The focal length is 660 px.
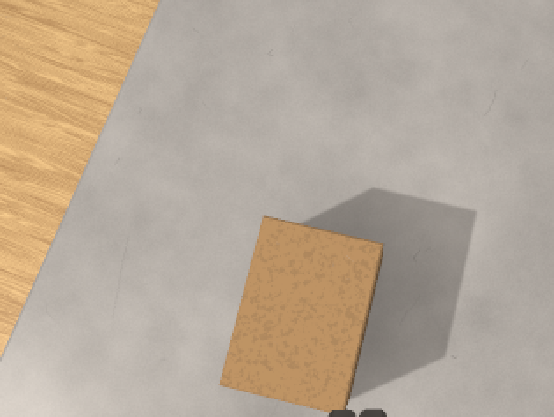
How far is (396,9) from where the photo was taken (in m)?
0.319

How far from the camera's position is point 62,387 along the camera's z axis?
0.312m

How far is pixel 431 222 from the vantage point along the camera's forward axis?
0.981 feet

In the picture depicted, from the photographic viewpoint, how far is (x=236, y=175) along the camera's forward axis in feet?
1.040

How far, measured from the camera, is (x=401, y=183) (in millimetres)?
304

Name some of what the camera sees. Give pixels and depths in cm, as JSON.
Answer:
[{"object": "box", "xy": [303, 315], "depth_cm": 25.0}]
